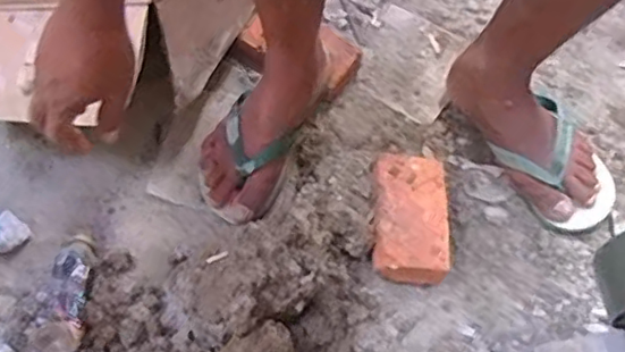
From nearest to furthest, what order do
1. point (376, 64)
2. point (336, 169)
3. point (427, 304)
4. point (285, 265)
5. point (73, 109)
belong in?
1. point (73, 109)
2. point (285, 265)
3. point (427, 304)
4. point (336, 169)
5. point (376, 64)

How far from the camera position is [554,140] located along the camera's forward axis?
852 mm

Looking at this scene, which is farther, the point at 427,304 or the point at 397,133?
the point at 397,133

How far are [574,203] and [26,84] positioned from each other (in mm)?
660

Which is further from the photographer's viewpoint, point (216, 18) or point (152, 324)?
point (216, 18)

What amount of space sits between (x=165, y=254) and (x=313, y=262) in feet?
0.618

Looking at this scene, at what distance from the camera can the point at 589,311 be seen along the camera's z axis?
2.571 feet

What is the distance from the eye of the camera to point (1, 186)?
80.8cm

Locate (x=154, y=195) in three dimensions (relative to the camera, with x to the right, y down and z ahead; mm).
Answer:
(-197, 25, 831)

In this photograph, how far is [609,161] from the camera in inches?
35.93

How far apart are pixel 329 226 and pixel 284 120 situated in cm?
13.6

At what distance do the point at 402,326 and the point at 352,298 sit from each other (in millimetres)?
63

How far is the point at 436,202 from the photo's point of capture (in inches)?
32.80

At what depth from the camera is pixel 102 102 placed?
1.895 ft

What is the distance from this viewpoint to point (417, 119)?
942 millimetres

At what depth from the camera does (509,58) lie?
80.7 centimetres

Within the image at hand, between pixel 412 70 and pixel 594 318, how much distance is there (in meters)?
0.401

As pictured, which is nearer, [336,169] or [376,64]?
[336,169]

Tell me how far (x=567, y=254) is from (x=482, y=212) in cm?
10.5

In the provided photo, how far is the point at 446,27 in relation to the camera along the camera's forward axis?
1.024 metres

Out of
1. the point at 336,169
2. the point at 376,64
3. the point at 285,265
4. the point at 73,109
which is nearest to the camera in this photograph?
the point at 73,109

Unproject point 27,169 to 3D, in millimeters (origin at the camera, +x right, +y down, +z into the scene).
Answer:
(-361, -8, 829)

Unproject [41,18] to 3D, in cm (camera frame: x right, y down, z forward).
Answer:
(-32.0, -18.6, 78.0)
